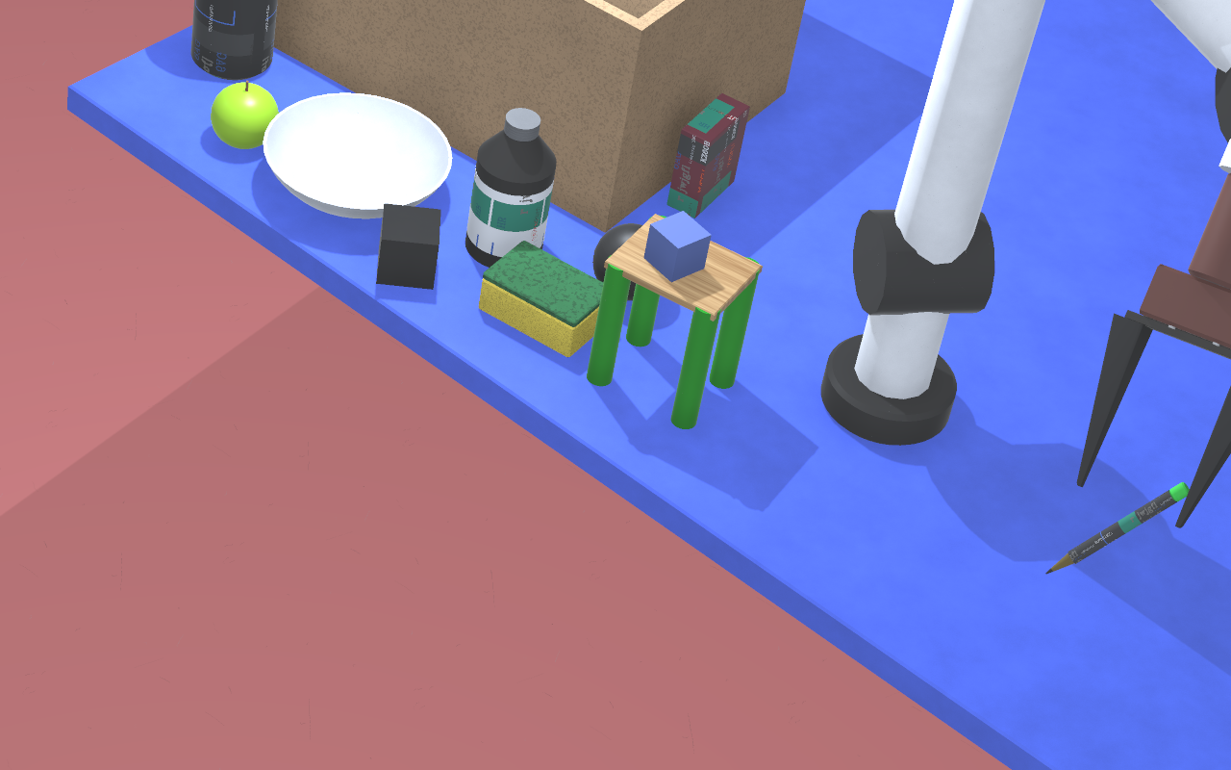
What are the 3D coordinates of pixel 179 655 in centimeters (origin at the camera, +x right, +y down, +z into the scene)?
(-48.8, 30.3, 340.4)

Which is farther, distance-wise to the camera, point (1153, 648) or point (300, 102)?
point (300, 102)

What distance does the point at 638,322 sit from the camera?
258.0 centimetres

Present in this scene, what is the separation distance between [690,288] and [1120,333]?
1.518 feet

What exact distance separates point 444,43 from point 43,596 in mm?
1039

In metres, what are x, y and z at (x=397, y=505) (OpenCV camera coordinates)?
(-0.260, 0.144, 3.633)

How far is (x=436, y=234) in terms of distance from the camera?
2.59 m

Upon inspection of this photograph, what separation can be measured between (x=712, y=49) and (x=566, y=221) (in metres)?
0.20

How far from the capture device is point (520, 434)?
12.330 ft

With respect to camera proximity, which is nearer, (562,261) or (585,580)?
(562,261)

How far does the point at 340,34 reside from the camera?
2.78m

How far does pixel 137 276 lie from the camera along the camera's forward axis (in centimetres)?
387.6

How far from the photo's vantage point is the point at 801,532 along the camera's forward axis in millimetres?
2454

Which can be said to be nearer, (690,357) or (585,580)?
(690,357)

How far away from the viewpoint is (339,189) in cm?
269.2

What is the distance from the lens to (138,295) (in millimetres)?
3849

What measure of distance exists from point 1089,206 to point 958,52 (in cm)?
56.7

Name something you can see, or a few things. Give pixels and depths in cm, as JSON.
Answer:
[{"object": "block", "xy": [409, 246], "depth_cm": 258.3}, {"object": "bowl", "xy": [356, 153], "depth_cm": 273.3}]
